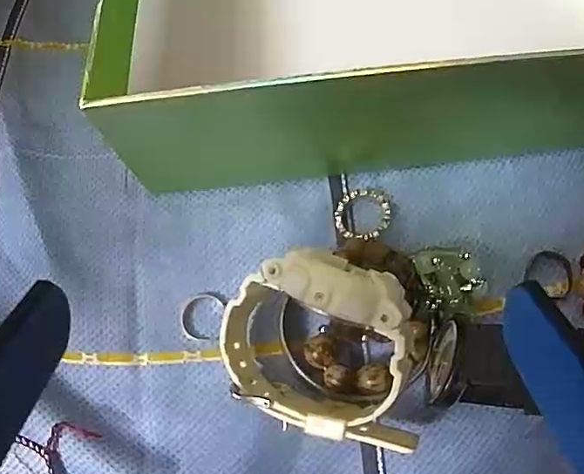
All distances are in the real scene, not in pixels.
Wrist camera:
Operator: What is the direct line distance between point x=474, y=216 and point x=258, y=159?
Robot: 0.087 m
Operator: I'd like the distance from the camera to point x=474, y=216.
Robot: 0.202 m
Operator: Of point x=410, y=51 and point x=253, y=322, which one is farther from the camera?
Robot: point x=410, y=51
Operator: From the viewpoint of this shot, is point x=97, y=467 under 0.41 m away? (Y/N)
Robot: Y
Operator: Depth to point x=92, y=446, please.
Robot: 0.179 m
